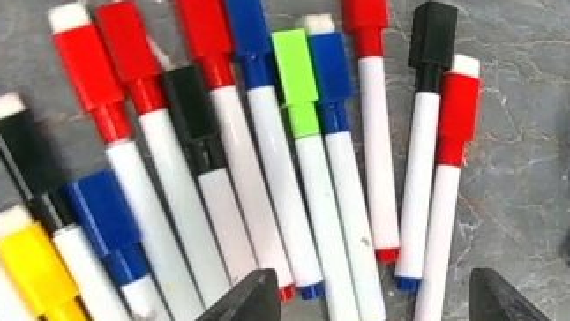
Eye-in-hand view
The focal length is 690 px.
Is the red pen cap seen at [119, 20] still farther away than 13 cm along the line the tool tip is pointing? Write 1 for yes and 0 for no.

0

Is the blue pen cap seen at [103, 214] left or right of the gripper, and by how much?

Around 7.8 cm left.

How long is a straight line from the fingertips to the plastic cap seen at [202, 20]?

About 11.1 cm straight-line.

